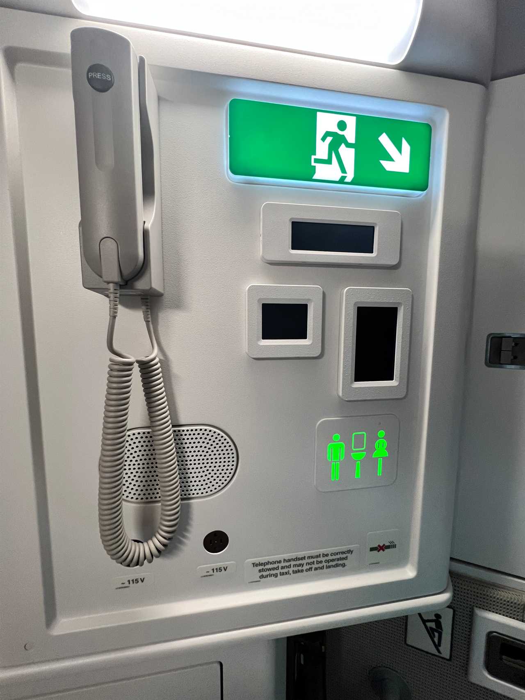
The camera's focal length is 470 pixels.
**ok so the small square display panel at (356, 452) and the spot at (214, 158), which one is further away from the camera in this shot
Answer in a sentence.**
It would be the small square display panel at (356, 452).

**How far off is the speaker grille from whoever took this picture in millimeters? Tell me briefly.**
375 mm or so.

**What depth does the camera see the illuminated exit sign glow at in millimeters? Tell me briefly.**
Depth: 365 mm.

